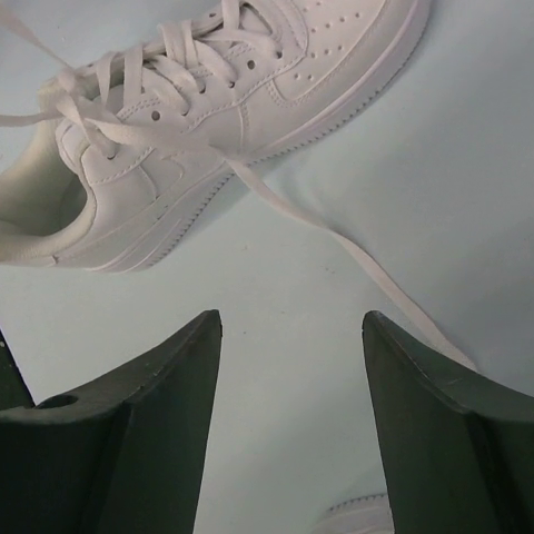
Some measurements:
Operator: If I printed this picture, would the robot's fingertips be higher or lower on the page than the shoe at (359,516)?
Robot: In the picture, the robot's fingertips appear higher than the shoe at (359,516).
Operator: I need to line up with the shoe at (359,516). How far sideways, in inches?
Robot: It's 1.5 inches right.
